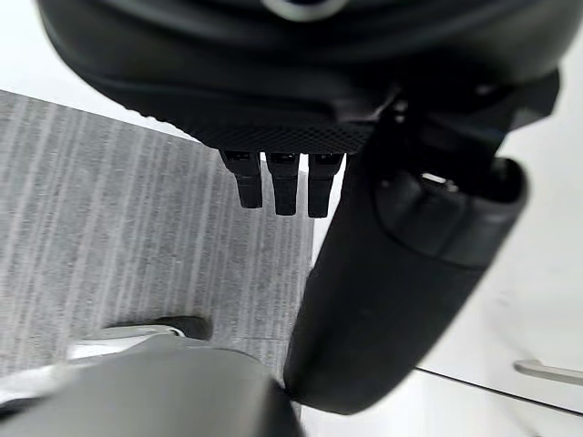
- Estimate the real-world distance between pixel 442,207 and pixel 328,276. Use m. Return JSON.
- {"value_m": 0.027}
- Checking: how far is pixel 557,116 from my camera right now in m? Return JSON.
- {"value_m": 0.248}
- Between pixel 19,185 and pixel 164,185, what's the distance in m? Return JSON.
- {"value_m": 0.250}
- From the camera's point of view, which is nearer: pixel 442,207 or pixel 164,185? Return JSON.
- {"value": "pixel 442,207"}
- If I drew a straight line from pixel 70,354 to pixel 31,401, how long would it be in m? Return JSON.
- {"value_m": 0.559}
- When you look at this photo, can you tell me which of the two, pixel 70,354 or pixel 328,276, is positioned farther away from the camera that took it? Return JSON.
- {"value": "pixel 70,354"}
